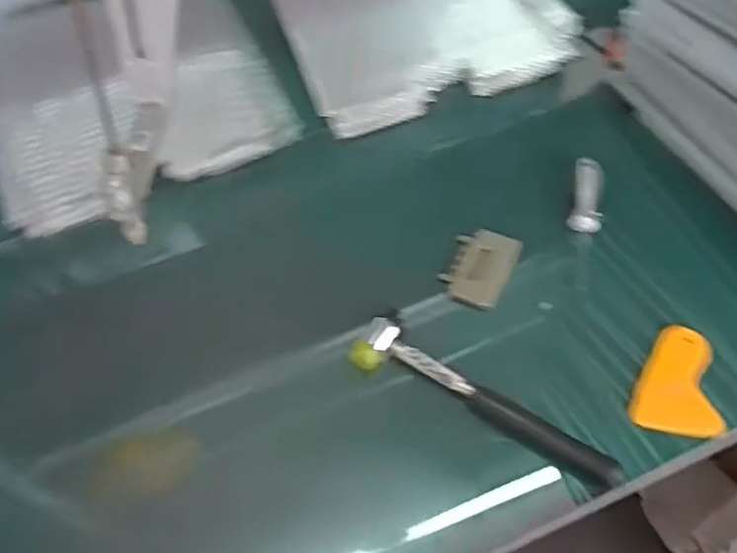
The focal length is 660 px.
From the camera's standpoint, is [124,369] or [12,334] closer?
[12,334]

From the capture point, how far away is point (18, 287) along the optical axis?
3.515 ft

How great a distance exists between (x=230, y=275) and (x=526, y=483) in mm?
633

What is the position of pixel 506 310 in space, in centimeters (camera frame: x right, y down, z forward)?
(26.1, 6.5, 125.2)

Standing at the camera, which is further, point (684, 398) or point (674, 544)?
point (674, 544)

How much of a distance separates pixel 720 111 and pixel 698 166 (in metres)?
0.091

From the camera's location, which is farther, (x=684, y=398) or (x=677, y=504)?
(x=677, y=504)

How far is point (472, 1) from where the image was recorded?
2.608 feet

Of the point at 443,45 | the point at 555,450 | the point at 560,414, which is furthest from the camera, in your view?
the point at 560,414

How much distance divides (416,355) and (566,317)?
662 millimetres

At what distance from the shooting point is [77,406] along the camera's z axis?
3.822 feet

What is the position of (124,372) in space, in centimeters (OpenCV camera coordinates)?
(-44.4, 17.6, 120.6)

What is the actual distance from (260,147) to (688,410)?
0.497 meters

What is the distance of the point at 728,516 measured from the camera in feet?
2.655

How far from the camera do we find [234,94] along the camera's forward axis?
2.549 ft

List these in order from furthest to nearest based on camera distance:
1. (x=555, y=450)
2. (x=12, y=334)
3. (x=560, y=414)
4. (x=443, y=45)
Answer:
(x=560, y=414) → (x=12, y=334) → (x=443, y=45) → (x=555, y=450)

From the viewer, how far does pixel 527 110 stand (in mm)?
1168

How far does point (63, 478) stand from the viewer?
3.648ft

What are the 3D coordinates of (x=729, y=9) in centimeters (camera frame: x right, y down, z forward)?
(30.7, -22.7, 56.1)

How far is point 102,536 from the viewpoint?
3.736 feet

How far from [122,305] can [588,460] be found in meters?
0.887

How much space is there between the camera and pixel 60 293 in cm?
111.9

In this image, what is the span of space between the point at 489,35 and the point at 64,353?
2.882 feet
